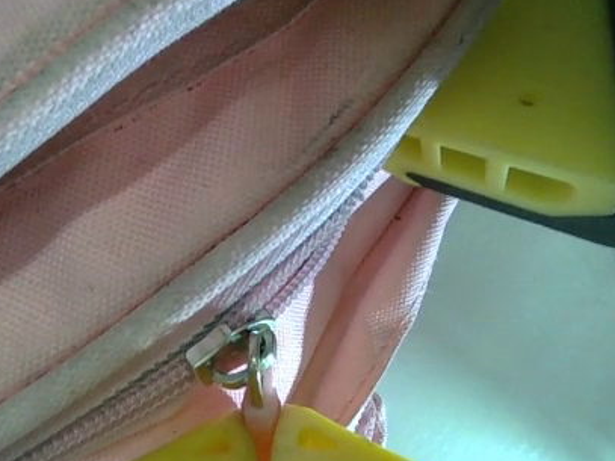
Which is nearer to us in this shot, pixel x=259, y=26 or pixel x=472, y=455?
It's pixel x=259, y=26.

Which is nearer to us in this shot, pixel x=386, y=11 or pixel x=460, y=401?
It's pixel x=386, y=11.

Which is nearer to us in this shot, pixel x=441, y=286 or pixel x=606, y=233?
It's pixel x=606, y=233.

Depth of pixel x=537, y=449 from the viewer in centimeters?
I'd estimate 26.3cm.

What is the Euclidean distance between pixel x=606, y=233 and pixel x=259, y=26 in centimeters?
Roughly 6.0cm.

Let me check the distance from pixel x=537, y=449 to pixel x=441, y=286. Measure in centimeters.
roughly 8.4cm

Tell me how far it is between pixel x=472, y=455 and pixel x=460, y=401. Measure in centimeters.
I'd say 2.2cm.

